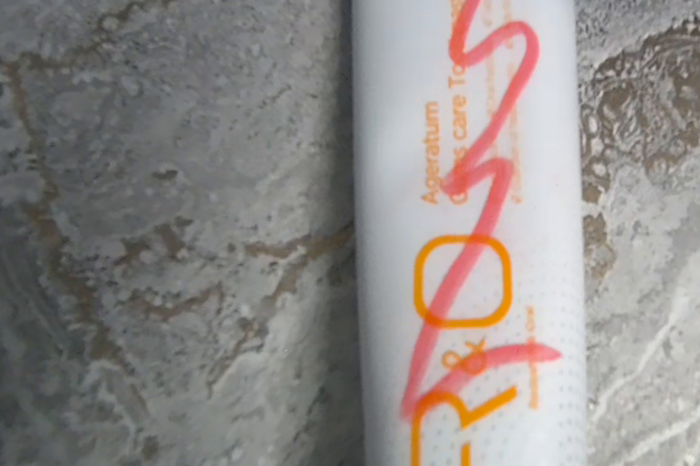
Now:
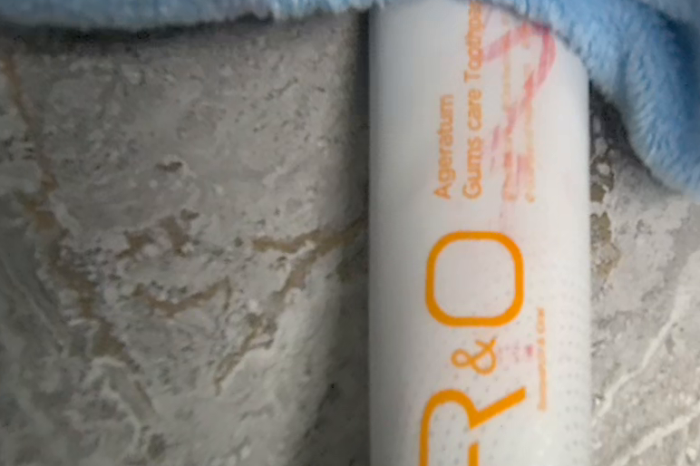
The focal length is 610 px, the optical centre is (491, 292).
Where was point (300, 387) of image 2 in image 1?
[290, 390]
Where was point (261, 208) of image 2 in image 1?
[254, 214]
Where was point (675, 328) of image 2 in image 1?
[673, 331]
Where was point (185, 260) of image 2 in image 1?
[179, 266]
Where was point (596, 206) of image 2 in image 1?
[590, 207]
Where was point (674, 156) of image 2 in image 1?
moved
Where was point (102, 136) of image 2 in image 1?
[102, 146]
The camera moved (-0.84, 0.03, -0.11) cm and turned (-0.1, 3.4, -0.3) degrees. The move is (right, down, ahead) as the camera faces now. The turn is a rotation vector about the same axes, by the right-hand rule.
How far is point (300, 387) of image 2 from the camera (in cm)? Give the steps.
In image 1: (290, 390)
Lens distortion: small
Without the rotation = (290, 390) rotated by (0.1, -3.4, 0.3) degrees = (249, 390)
Parallax in x = 249 - 300 = -51 px
Pixels from centre = 249 - 491 = -242 px
Depth = (focal length × move right - pixels from centre × move ahead) / parallax = (610 × (-0.84) - (-242) × (-0.11)) / (-51) = (-512.4 - 26.62) / (-51) = -539.02 / (-51) = 10.6 cm
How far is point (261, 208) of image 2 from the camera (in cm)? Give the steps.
In image 1: (254, 214)
Lens distortion: small
Without the rotation = (254, 214) rotated by (0.1, -3.4, 0.3) degrees = (212, 210)
Parallax in x = 212 - 261 = -49 px
Pixels from centre = 212 - 491 = -279 px
Depth = (focal length × move right - pixels from centre × move ahead) / parallax = (610 × (-0.84) - (-279) × (-0.11)) / (-49) = (-512.4 - 30.69) / (-49) = -543.09 / (-49) = 11.1 cm
